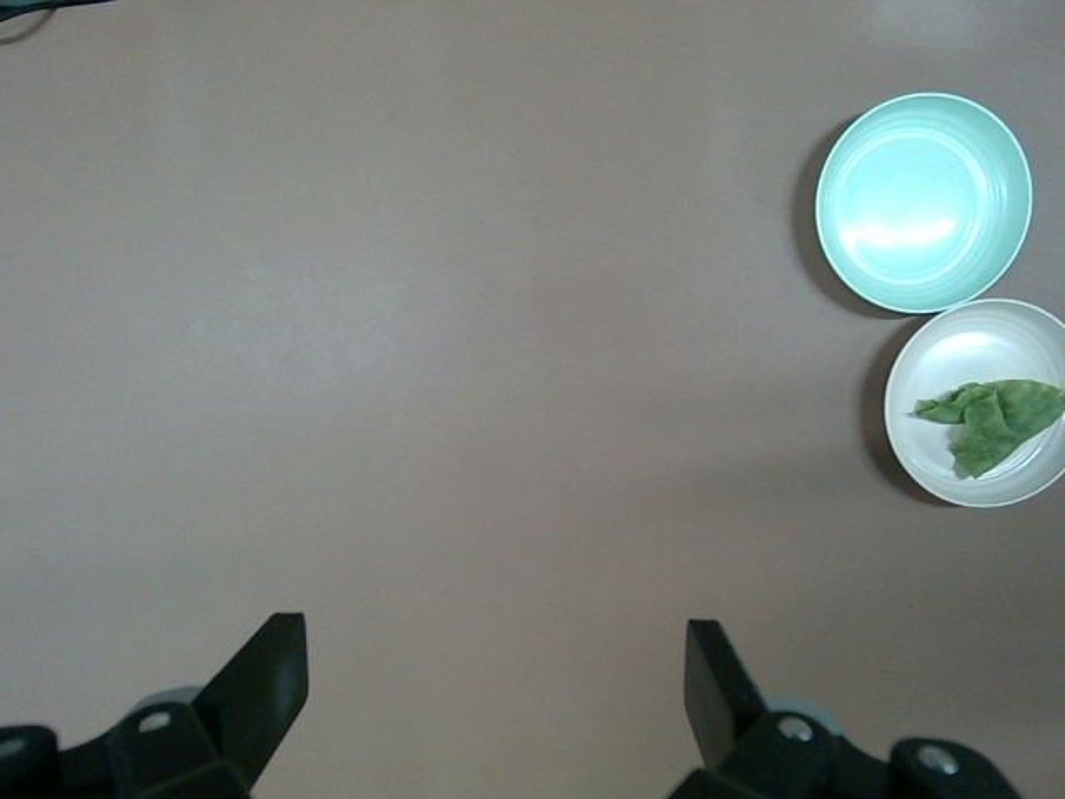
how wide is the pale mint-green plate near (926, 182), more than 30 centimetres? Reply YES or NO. NO
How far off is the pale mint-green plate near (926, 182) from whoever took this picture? It's roughly 61 centimetres from the lens.
